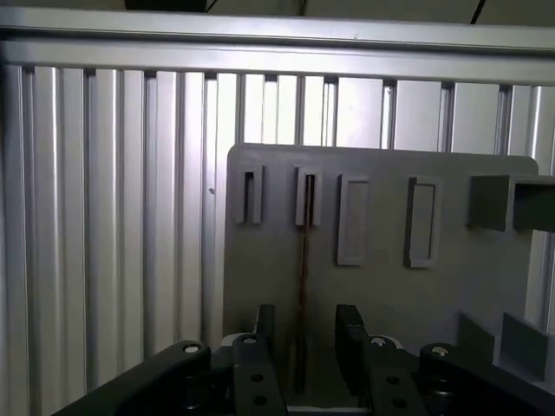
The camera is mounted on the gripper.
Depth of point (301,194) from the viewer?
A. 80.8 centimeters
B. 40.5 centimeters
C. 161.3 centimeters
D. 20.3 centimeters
D.
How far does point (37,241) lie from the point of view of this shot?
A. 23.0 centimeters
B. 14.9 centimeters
A.
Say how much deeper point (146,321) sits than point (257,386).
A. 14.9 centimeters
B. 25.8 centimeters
A.
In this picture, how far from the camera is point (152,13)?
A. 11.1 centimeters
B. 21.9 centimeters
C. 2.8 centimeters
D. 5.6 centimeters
B.
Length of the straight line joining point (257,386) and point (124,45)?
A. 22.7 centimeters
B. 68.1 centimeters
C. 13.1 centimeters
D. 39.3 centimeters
A.
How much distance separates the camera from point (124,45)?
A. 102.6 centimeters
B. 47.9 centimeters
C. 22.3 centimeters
C.
